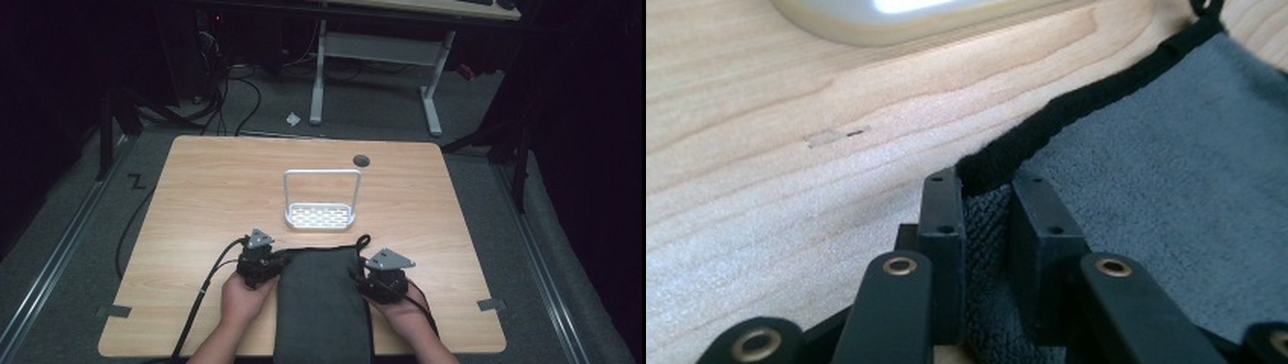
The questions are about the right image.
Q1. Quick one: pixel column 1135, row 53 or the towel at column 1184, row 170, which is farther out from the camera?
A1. pixel column 1135, row 53

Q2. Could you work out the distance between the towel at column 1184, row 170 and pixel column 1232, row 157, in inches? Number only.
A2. 1.1

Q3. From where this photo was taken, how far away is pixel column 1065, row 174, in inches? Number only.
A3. 4.5

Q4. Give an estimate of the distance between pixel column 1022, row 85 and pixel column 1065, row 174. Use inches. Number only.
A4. 2.1

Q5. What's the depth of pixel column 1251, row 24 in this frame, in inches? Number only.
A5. 9.5

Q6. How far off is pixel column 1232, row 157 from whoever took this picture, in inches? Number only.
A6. 5.9

